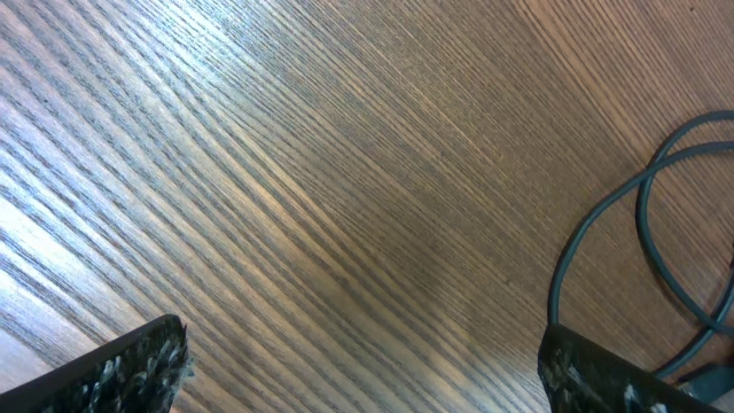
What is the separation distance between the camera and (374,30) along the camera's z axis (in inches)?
5.91

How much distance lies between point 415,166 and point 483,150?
0.032 metres

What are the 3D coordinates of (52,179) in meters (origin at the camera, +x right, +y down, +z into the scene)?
(-0.113, -0.010, 0.132)

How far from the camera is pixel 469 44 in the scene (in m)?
0.159

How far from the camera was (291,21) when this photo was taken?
143mm

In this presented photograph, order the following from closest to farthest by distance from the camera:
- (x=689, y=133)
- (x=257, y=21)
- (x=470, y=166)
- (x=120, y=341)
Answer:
(x=120, y=341) → (x=257, y=21) → (x=470, y=166) → (x=689, y=133)

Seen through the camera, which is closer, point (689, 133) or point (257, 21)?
point (257, 21)

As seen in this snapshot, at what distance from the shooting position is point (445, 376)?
17.4 cm

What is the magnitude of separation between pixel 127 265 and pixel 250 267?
0.148ft

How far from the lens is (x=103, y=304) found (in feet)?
0.460

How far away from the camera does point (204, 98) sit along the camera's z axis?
139 millimetres

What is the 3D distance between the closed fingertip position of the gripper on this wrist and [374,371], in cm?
8.2

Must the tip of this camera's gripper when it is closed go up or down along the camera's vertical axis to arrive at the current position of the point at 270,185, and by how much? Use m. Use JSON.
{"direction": "up", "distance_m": 0.043}

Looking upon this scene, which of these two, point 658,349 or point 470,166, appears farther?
point 658,349

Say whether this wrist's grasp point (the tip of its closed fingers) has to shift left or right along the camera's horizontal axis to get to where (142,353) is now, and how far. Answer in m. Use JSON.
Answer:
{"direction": "left", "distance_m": 0.046}

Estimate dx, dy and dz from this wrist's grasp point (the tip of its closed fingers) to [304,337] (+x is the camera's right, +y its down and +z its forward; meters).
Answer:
(-0.026, 0.022, 0.063)

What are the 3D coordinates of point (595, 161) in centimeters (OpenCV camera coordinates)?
(11.0, -2.3, 17.9)

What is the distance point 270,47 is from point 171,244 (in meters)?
0.085

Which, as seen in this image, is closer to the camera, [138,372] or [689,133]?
[138,372]

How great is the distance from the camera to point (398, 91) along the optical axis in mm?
155

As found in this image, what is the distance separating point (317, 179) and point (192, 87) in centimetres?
5.8

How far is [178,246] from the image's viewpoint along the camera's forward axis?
14.3cm

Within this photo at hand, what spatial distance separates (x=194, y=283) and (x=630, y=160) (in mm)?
209

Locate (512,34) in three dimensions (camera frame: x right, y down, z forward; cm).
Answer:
(6.4, -7.6, 16.3)

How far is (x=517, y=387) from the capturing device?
7.24 inches

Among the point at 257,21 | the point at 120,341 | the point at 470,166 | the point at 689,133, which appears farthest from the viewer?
the point at 689,133

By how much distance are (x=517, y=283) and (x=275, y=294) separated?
11.2cm
